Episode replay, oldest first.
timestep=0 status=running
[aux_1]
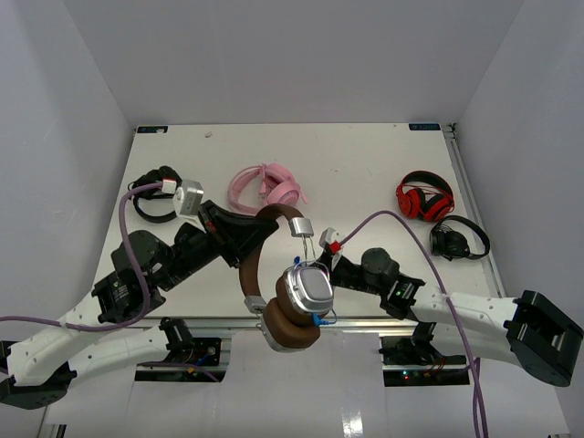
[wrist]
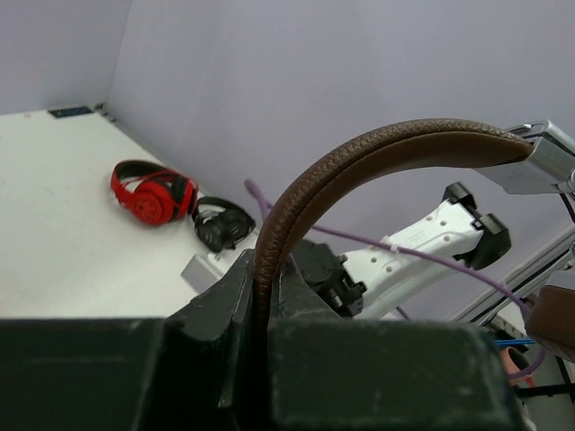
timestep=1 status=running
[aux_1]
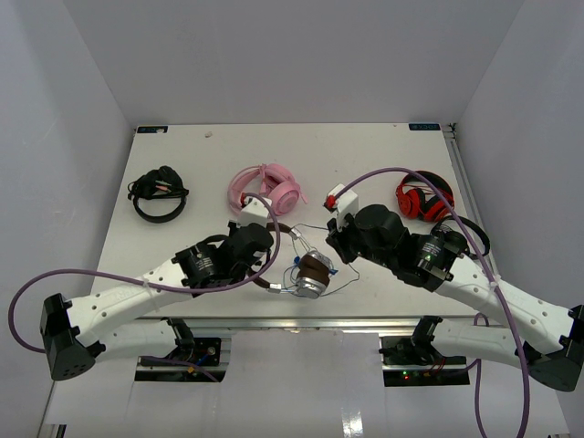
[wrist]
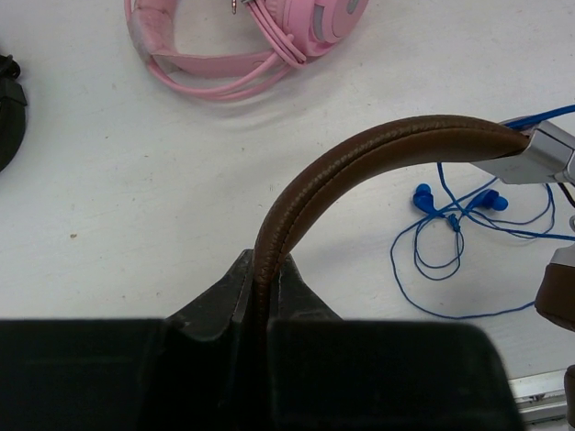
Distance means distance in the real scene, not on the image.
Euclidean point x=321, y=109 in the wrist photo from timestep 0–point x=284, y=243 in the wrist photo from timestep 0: 27.3 inches
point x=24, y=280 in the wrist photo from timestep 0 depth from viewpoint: 20.1 inches
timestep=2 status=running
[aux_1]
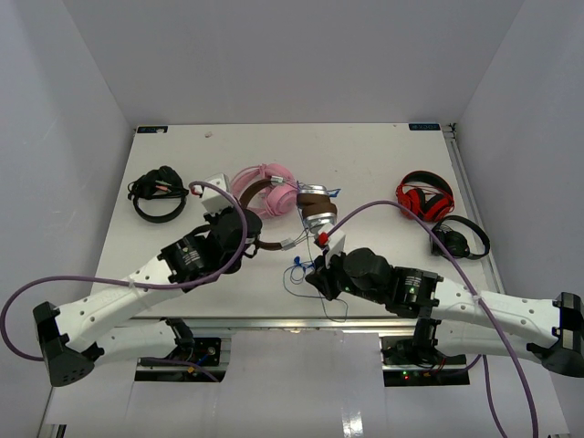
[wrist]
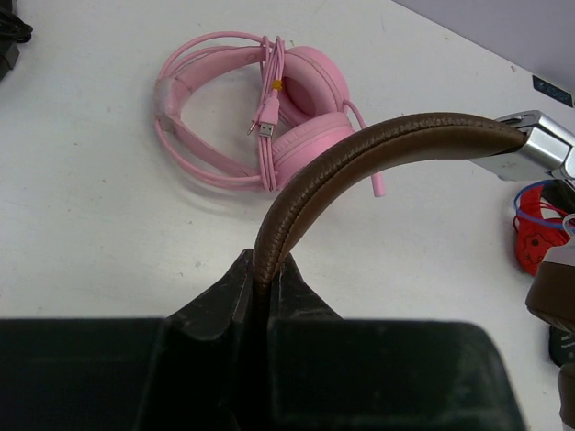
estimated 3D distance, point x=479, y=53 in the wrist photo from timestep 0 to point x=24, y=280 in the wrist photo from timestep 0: 32.1 inches
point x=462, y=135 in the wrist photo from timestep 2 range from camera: 4.6 inches
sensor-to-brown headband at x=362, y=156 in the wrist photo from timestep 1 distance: 4.4 inches
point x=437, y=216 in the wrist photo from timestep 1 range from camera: 12.1 inches
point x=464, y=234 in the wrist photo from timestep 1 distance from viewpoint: 12.0 inches
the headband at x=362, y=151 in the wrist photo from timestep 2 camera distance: 4.4 inches
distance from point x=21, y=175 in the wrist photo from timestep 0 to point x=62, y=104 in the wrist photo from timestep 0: 11.5 inches
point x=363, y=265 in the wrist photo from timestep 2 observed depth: 17.5 inches
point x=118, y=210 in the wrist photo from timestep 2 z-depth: 14.1 inches
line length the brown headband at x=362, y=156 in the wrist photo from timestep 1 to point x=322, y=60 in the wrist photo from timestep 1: 10.0 inches
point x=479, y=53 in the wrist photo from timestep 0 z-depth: 24.7 inches
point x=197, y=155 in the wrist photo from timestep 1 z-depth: 13.3 inches
